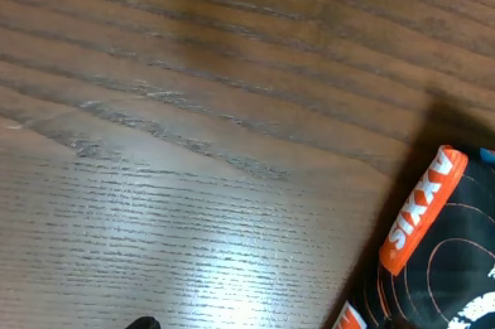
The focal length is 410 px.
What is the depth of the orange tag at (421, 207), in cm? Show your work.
True span ≈ 6.1 cm
Edge pixels: (384, 266), (458, 151)
Apparent span = √((458 - 384)² + (266 - 151)²) = 137 px
Depth = focal length × true span / apparent span = 410 × 6.1 / 137 = 18.3 cm
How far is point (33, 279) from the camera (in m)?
0.195
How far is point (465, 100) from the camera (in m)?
0.188
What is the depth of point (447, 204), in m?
0.175
